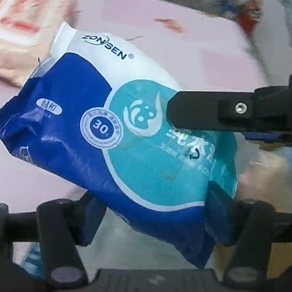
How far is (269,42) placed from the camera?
1.406m

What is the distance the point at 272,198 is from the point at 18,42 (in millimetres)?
407

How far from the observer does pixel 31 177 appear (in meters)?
0.328

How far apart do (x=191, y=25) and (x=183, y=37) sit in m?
0.055

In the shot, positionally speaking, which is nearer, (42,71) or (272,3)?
(42,71)

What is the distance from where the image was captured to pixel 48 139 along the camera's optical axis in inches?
4.74

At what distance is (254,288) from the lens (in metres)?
0.059

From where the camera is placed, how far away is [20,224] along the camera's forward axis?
9.2 centimetres

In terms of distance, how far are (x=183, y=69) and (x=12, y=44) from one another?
0.290m

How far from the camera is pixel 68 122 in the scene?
0.402 ft

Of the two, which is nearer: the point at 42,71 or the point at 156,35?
the point at 42,71

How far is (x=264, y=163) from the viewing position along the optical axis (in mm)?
421

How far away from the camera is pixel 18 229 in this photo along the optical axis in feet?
0.300

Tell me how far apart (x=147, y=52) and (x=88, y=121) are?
1.315 ft

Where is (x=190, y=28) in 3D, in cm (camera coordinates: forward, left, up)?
(57.6, -9.0, 24.0)

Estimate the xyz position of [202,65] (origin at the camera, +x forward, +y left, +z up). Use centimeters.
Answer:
(53.1, -10.4, 14.8)

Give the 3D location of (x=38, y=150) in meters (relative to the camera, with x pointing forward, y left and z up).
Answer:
(0.120, 0.045, -0.002)

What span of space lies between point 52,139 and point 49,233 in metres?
0.048

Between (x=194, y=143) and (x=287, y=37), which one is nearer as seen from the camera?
(x=194, y=143)

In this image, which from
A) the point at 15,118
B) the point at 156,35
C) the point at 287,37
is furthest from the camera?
the point at 287,37

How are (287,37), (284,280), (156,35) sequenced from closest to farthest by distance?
(284,280), (156,35), (287,37)

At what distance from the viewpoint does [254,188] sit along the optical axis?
15.67 inches

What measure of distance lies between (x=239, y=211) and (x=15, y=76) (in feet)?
1.114
